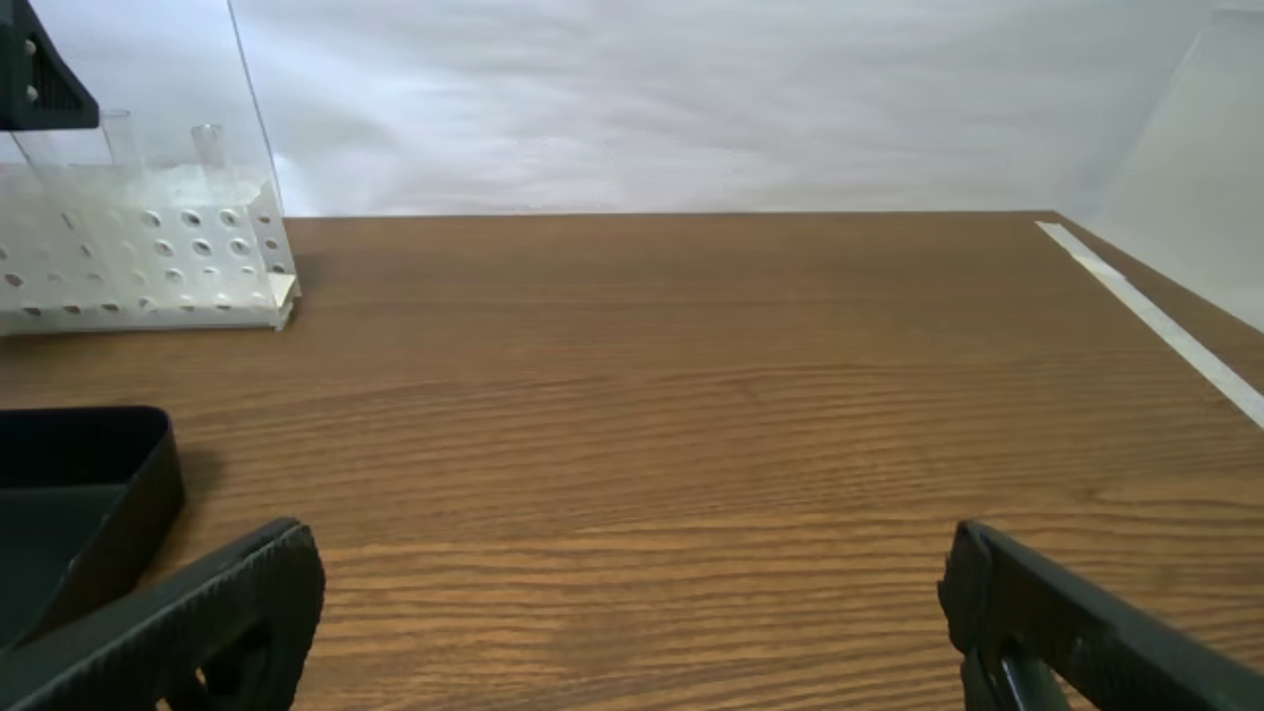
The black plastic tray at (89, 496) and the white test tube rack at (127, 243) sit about 16.9 cm from each other.
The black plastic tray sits 30.4 cm from the camera.
